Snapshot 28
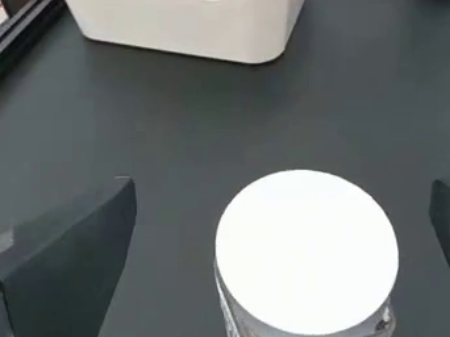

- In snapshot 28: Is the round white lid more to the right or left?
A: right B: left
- A
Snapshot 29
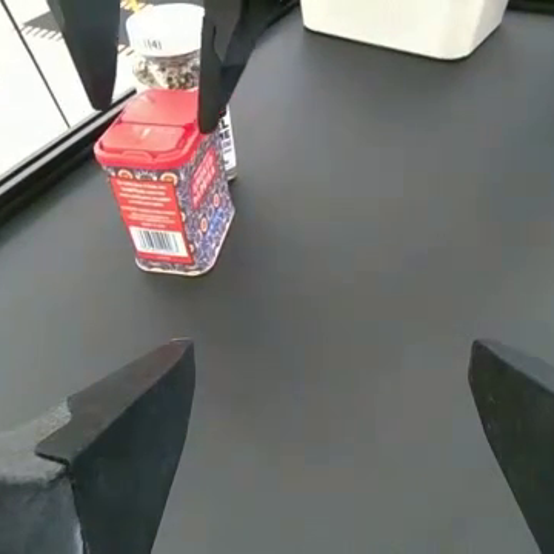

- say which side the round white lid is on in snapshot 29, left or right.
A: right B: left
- B
